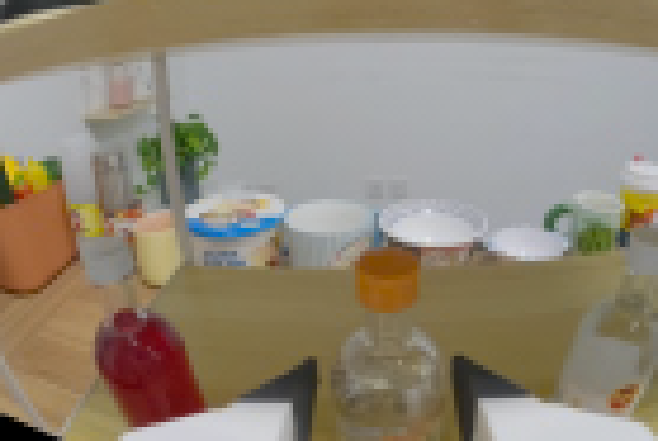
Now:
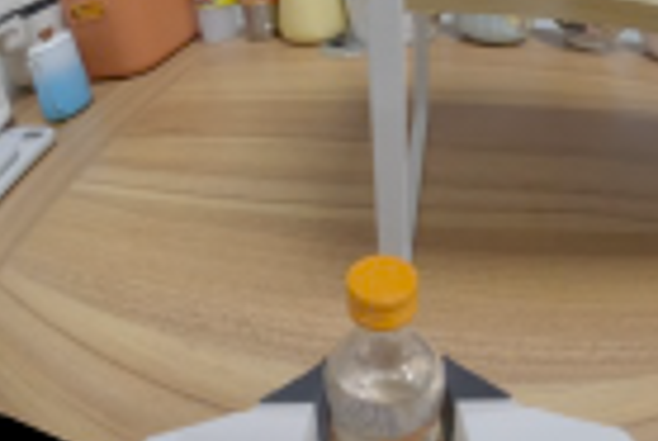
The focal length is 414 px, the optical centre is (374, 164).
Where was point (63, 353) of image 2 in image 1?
out of view
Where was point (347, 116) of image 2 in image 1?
hidden
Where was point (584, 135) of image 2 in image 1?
hidden
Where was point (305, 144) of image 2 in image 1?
hidden
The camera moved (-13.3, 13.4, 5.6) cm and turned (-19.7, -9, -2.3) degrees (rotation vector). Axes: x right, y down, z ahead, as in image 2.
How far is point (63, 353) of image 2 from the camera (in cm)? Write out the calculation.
Match in image 1: out of view, so can't triangulate
Estimated depth ~ 17.1 cm
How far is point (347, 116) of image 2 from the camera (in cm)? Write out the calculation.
Match in image 1: hidden, so can't triangulate
Estimated depth ~ 37.6 cm
